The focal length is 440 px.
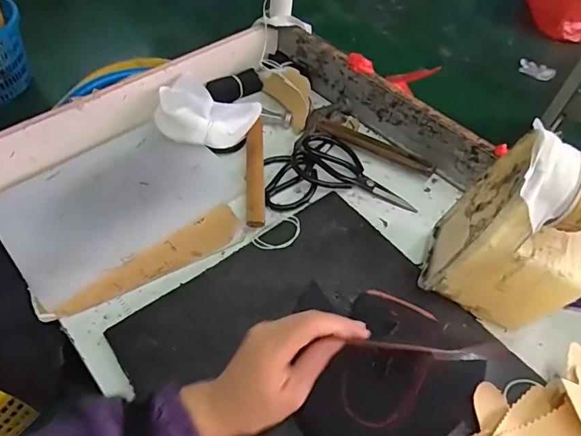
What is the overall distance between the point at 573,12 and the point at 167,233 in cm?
255.8

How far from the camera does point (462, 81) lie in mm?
2112

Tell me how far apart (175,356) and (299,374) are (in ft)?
0.588

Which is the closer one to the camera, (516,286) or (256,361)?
(256,361)

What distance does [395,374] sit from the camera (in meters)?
0.447

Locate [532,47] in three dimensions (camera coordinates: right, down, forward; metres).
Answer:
(1.261, -0.891, 2.360)

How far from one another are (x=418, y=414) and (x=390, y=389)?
3.3cm

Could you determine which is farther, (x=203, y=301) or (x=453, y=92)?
(x=453, y=92)

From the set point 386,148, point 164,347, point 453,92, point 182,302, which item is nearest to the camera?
point 164,347

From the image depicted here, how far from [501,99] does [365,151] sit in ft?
5.450

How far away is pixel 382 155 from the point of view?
0.692m

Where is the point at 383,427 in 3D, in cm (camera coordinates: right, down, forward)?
(8.9, 20.2, 42.9)

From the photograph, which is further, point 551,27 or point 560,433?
point 551,27

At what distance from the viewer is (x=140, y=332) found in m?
0.464

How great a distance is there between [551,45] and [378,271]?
2432 millimetres

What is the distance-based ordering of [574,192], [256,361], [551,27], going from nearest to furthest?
1. [256,361]
2. [574,192]
3. [551,27]

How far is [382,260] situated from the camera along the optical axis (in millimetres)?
555

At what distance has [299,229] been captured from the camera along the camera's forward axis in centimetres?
57.5

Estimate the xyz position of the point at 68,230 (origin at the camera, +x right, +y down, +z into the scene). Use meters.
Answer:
(-0.287, 0.016, 0.556)

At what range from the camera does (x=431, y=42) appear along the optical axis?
7.550 feet

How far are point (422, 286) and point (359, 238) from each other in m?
0.101

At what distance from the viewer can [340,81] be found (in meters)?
0.733

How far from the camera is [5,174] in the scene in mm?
586
